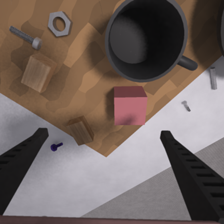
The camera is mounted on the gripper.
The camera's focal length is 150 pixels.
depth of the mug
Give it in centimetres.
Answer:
20.6 centimetres
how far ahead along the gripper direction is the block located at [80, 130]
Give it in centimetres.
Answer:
10.1 centimetres
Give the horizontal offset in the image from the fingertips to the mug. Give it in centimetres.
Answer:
right: 5.4 centimetres
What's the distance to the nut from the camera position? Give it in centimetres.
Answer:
19.3 centimetres
